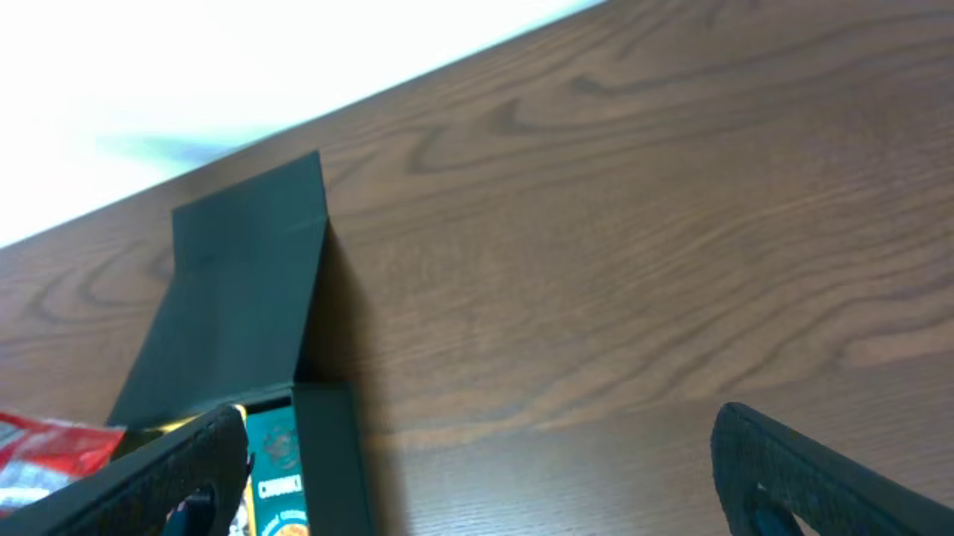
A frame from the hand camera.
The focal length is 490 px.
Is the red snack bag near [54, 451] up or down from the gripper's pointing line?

down

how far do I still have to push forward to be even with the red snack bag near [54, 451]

16.6cm

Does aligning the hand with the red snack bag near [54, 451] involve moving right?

nope

